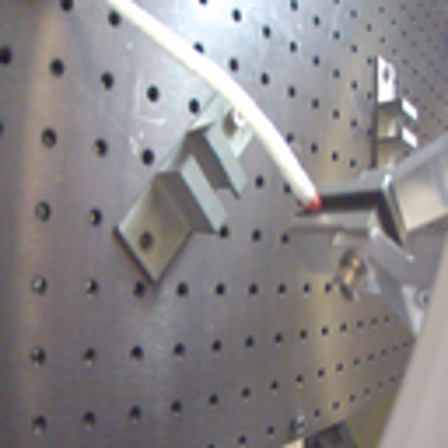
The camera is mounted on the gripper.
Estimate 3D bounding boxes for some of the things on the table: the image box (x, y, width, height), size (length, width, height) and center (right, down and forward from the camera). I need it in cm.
- metal bracket: [119, 98, 133, 182], [8.4, 3.1, 3.0], [-1.2, -1.7, 18.2] cm

